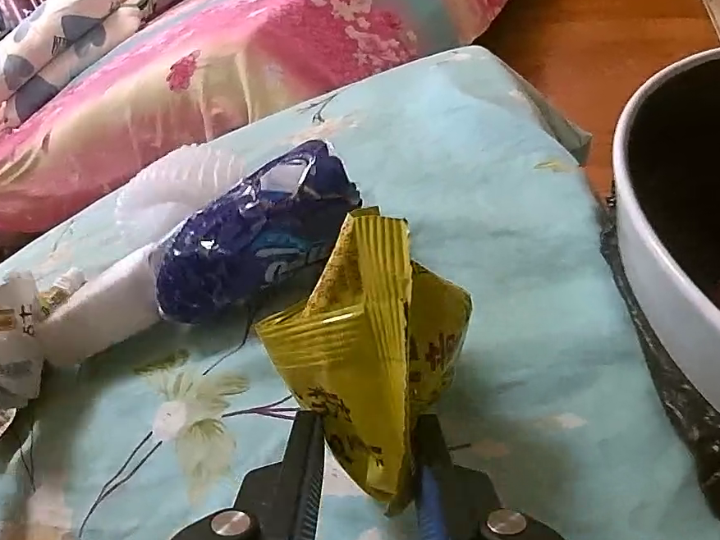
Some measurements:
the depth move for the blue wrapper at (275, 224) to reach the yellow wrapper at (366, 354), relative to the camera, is closer
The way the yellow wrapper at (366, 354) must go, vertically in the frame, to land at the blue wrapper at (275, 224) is up.
